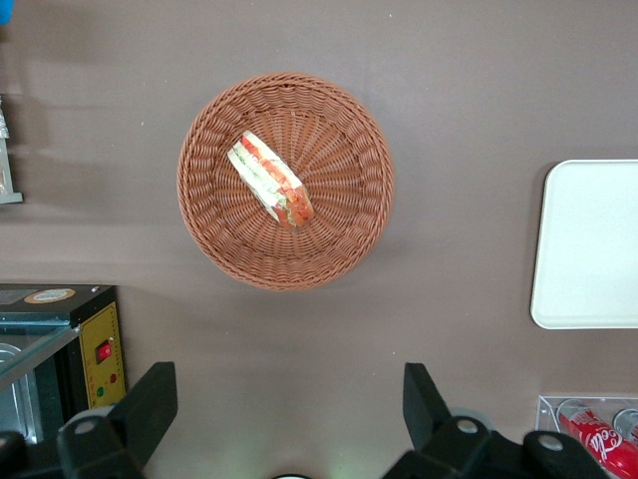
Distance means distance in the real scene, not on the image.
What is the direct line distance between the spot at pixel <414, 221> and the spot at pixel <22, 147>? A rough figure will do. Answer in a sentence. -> The spot at pixel <414, 221> and the spot at pixel <22, 147> are 592 mm apart.
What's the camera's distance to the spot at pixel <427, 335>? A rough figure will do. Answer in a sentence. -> The spot at pixel <427, 335> is at a depth of 629 mm.
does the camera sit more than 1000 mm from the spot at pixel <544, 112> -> no
